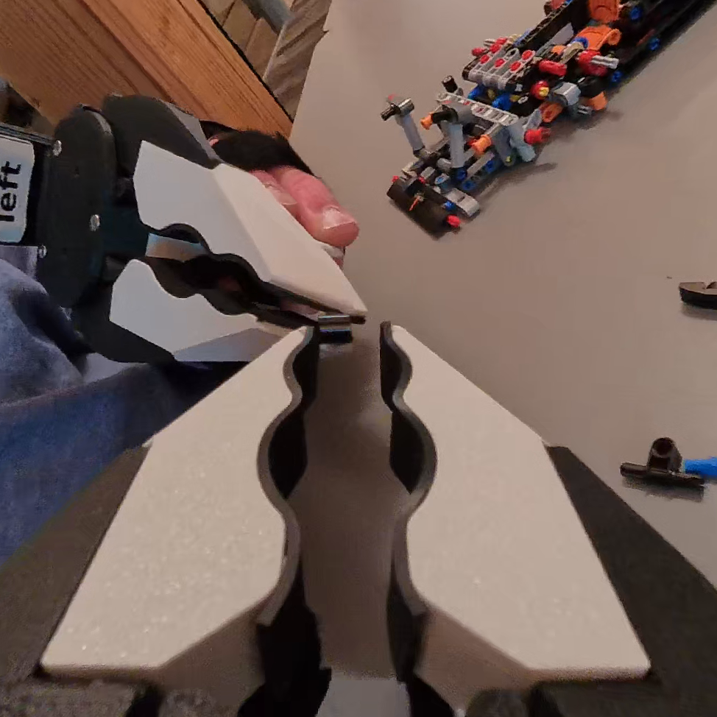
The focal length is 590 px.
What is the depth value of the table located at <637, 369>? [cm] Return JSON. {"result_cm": 21.7}
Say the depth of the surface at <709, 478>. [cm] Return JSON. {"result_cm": 18.1}
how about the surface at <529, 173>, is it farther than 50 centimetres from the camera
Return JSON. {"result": false}
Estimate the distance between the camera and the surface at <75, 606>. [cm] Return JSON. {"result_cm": 6.7}
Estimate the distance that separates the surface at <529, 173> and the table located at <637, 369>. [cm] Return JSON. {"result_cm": 14.9}
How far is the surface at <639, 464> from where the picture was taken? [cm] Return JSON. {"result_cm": 19.1}
